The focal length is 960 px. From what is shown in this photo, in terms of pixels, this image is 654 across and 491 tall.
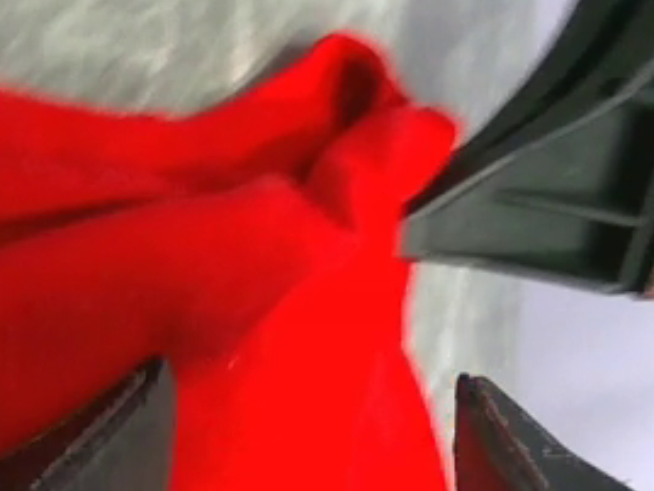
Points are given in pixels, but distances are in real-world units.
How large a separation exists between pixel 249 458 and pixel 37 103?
0.08 meters

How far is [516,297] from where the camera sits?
0.62m

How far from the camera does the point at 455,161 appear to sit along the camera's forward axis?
28.9cm

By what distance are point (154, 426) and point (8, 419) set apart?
0.78 inches

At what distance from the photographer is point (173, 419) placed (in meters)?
0.15

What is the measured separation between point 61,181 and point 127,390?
0.03 metres

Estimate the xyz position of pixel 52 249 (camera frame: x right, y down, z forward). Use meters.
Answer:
(-0.038, 0.001, 0.133)

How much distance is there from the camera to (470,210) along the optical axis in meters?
0.28

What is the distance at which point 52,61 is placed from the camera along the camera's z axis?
16.3 centimetres

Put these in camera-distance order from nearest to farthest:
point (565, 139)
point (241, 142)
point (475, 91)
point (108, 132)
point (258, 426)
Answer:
1. point (108, 132)
2. point (258, 426)
3. point (241, 142)
4. point (565, 139)
5. point (475, 91)

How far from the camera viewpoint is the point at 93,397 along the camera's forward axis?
0.13 metres

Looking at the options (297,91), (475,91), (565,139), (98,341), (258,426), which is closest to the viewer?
(98,341)

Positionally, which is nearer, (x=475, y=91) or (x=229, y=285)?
(x=229, y=285)

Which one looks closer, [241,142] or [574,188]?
[241,142]

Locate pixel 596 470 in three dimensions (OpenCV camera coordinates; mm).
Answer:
(29, 24, 102)

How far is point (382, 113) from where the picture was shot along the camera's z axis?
255 millimetres

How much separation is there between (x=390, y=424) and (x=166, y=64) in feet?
0.40

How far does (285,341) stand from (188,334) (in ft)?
0.12

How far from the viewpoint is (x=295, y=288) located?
0.17 meters

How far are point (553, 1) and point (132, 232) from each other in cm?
48.7

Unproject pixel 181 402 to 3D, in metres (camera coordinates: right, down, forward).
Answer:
(-0.025, 0.027, 0.165)

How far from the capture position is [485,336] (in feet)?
1.77

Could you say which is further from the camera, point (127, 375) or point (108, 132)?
point (108, 132)
